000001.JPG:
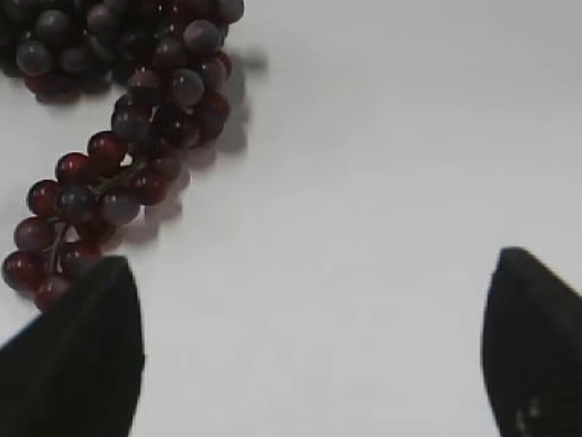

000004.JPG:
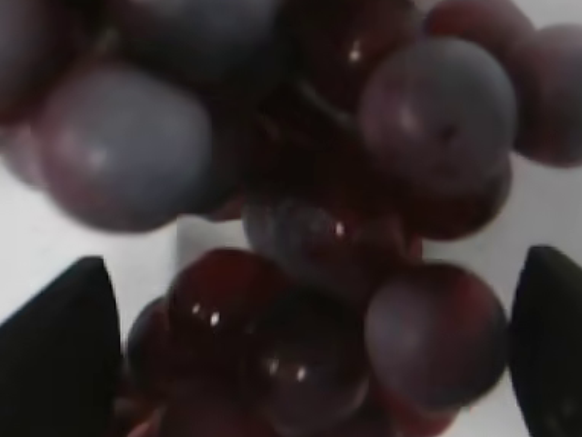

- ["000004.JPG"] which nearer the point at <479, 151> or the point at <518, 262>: point at <479, 151>
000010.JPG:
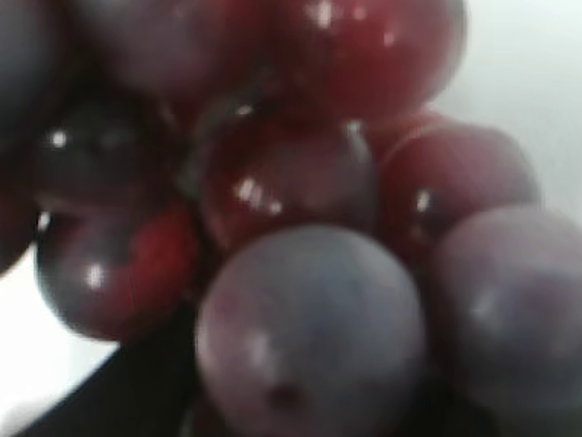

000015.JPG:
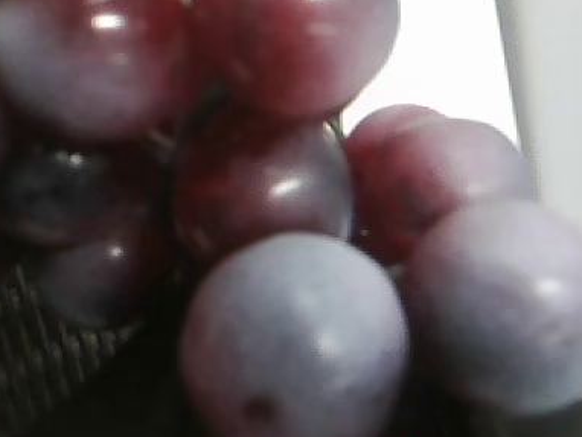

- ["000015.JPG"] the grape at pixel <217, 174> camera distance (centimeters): 8.8
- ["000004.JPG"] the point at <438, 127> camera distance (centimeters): 6.8
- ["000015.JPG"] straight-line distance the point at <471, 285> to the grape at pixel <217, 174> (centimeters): 3.2
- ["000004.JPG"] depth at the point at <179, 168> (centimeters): 6.2
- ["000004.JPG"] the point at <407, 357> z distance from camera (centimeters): 7.9
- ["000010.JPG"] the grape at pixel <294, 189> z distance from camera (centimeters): 8.9
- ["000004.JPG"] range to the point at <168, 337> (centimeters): 9.8
